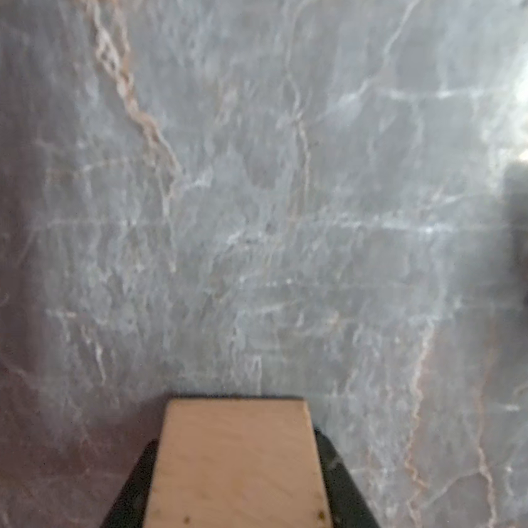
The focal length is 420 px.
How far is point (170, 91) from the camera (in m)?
0.071
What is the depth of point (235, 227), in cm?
7.9
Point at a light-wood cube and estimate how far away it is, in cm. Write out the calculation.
Pixel: (236, 527)
Opposite edges: (148, 498), (326, 498)
Apparent size = 326 - 148 = 178 px
Real size: about 3.1 cm
Depth = focal length * real size / apparent size = 420 * 3.1 / 178 = 7.3 cm
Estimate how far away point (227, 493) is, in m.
0.076
